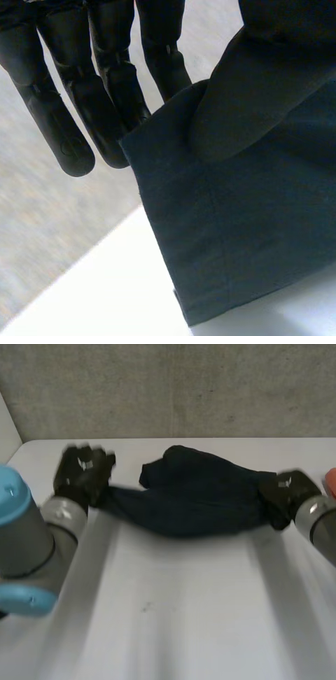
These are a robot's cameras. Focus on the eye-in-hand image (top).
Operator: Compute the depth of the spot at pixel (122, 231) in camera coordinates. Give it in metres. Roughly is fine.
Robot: About 0.60 m.
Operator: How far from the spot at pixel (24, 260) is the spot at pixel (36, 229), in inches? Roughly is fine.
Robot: Straight line: 3 in.
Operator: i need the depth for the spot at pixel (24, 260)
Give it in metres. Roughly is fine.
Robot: I'd estimate 0.58 m.
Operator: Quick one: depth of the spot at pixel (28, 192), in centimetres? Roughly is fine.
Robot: Maybe 57 cm.
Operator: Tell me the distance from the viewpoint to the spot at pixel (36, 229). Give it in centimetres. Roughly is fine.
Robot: About 58 cm.
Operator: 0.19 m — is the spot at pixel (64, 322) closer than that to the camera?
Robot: no
